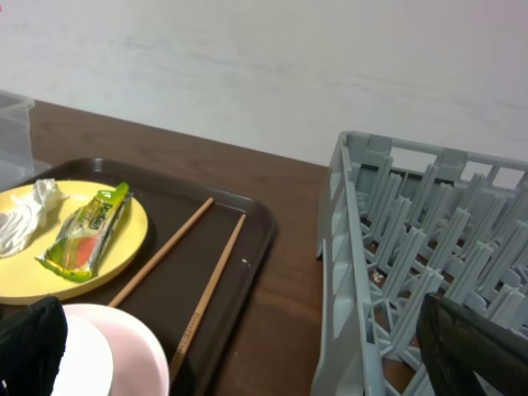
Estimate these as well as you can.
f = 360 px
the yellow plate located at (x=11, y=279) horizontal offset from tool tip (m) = 0.20 to the left
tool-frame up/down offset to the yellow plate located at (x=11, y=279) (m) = 0.12 down
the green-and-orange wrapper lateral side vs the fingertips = left
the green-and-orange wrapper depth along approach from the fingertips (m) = 0.21
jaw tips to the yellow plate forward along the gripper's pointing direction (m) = 0.18
